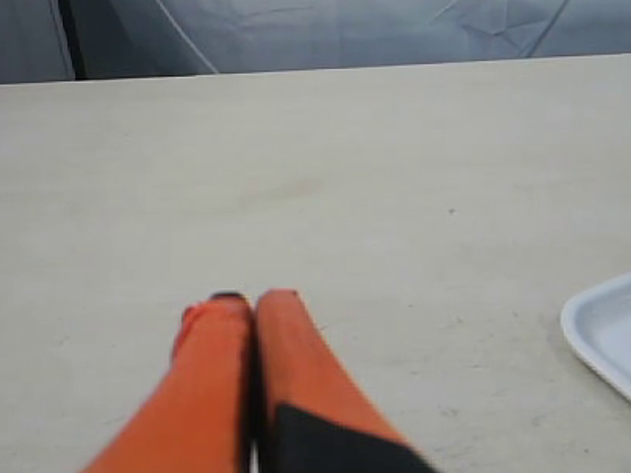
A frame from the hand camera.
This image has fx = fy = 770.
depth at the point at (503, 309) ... 43.8 centimeters.
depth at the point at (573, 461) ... 36.0 centimeters.
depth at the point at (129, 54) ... 86.1 centimeters.
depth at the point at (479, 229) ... 49.8 centimeters.
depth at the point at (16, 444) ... 36.5 centimeters.
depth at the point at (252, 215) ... 51.8 centimeters.
